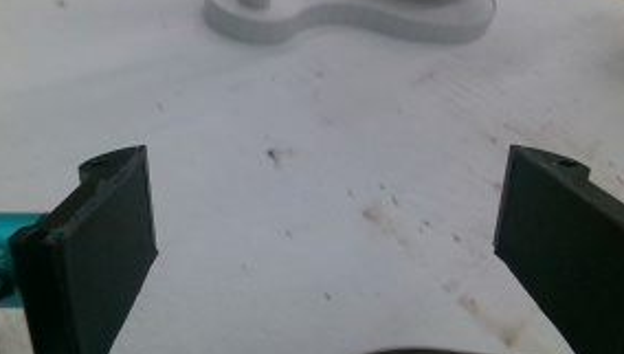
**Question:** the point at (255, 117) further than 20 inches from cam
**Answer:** No.

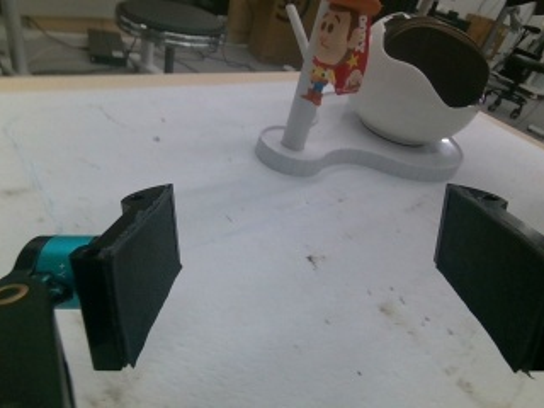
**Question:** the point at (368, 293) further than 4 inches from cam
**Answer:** Yes.

